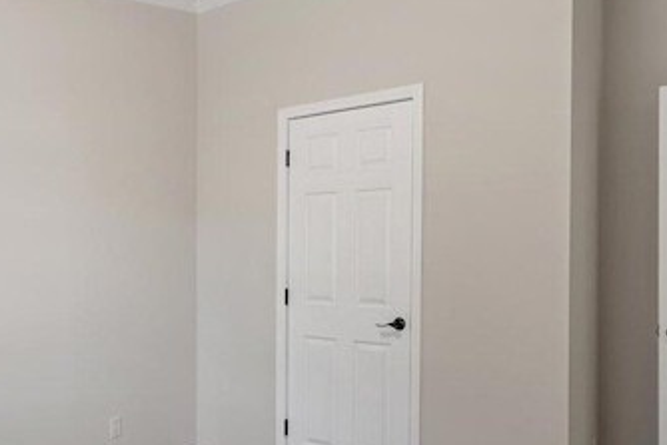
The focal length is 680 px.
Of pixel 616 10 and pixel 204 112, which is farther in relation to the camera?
pixel 204 112

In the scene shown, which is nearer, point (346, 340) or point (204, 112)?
point (346, 340)

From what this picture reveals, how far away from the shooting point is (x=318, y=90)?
3785mm

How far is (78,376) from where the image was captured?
11.9ft

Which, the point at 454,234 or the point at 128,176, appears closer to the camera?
the point at 454,234

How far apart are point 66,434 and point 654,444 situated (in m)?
3.02

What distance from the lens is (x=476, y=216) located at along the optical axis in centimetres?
319

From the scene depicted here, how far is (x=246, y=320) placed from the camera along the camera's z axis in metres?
4.07

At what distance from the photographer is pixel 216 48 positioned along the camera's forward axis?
427 centimetres

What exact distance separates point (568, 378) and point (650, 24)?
69.4 inches

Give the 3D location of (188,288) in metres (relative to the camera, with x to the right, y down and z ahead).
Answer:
(-0.93, 0.42, 4.25)

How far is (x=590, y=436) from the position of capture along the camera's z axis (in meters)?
3.24

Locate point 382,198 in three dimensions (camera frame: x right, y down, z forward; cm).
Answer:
(25, -12, 354)

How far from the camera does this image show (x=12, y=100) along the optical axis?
3.42 m

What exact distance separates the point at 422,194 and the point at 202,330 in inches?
69.5

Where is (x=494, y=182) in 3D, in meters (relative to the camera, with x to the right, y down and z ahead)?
(0.73, -0.18, 3.15)

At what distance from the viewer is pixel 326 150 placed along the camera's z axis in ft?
12.3

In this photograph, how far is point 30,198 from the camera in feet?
11.4

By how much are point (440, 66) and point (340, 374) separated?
5.50 ft

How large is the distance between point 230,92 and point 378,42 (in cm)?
108

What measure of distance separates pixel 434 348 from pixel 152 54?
240 cm
